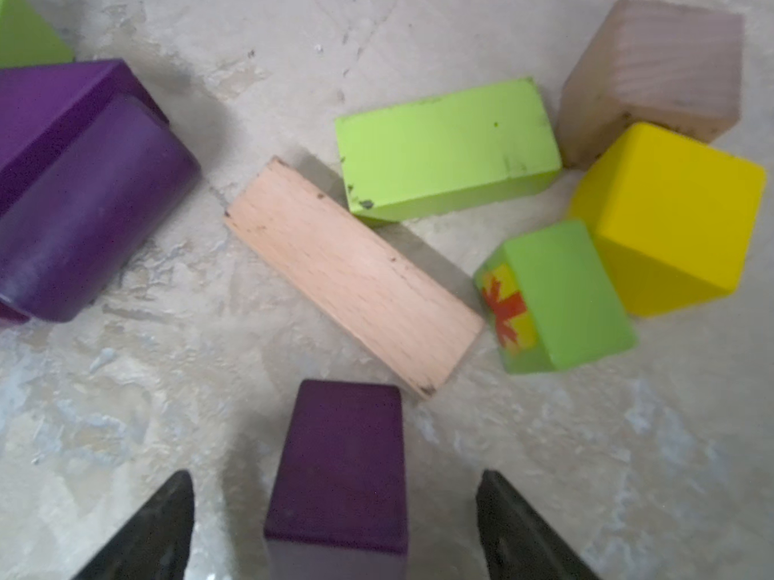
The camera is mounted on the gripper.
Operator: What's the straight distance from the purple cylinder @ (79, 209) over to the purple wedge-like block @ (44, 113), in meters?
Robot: It's about 0.029 m.
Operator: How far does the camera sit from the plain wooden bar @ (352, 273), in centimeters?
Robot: About 10.5 cm.
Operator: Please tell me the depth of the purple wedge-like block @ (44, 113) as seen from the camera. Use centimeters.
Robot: 10.7 cm from the camera.
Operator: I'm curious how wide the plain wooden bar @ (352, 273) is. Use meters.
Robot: About 0.024 m, judging by the image.
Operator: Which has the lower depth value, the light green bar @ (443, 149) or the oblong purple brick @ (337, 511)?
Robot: Closer: the oblong purple brick
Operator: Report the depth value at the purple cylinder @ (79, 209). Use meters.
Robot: Maybe 0.103 m.
